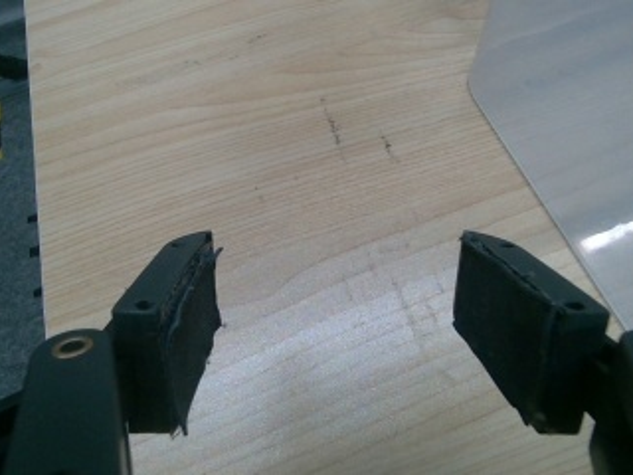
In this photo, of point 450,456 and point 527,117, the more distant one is point 527,117.
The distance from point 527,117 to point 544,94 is 0.6 in.
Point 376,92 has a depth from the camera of 8.5 in.
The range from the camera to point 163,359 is 2.8 in.
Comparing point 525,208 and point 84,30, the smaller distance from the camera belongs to point 525,208.
